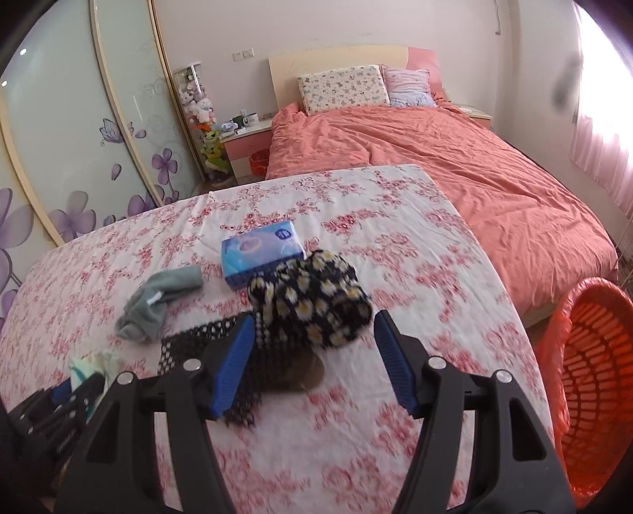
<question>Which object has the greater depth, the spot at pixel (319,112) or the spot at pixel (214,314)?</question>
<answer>The spot at pixel (319,112)</answer>
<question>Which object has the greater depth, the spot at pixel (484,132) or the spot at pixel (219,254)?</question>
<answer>The spot at pixel (484,132)</answer>
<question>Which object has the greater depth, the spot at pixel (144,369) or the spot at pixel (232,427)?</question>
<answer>The spot at pixel (144,369)</answer>
